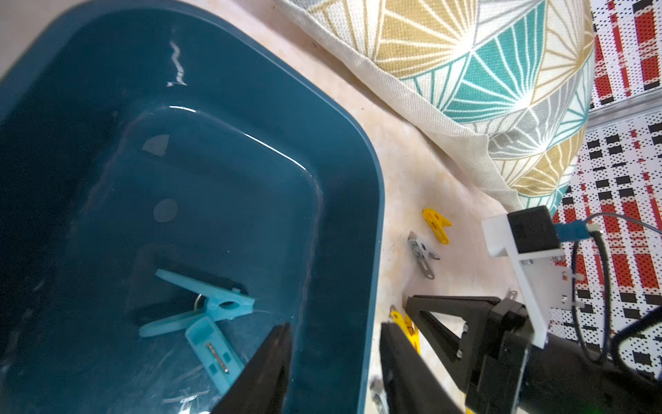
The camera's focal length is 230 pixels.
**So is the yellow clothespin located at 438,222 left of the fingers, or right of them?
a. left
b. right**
b

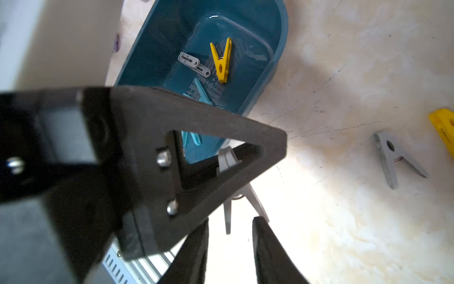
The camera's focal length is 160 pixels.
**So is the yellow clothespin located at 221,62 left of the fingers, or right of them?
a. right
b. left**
b

